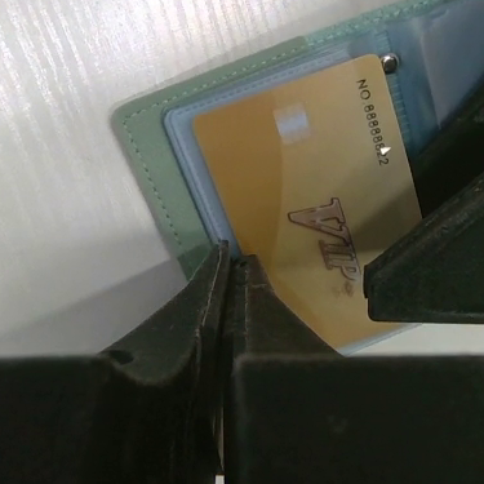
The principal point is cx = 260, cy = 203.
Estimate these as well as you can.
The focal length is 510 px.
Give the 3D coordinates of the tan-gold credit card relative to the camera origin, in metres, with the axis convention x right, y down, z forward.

[0.013, -0.012, 0.144]

